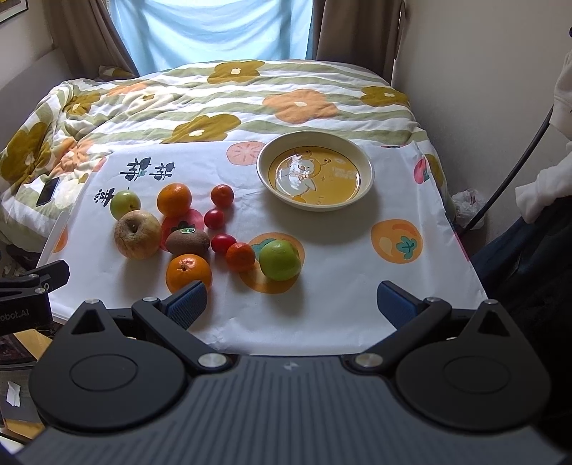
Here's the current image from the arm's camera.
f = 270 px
<question>Select up or down. In the frame, which way is the wrinkled reddish apple at 137,233 from the white fruit-print cloth at 322,308?
1) down
2) up</question>
<answer>2</answer>
<question>As the image shows it, is the white fruit-print cloth at 322,308 left or right of the fuzzy brown kiwi?
1) left
2) right</question>
<answer>2</answer>
<question>Would the robot find the smooth green apple at 280,259 narrow enough for its fingers, which open to 0.038 meters?
1) Yes
2) No</question>
<answer>2</answer>
<question>In this wrist-camera shot, is the fuzzy brown kiwi to the right or the left of the empty cream duck-print bowl at 315,206?
1) left
2) right</question>
<answer>1</answer>
<question>In the photo, does the white fruit-print cloth at 322,308 lie right or left of the wrinkled reddish apple at 137,233?
1) left
2) right</question>
<answer>2</answer>
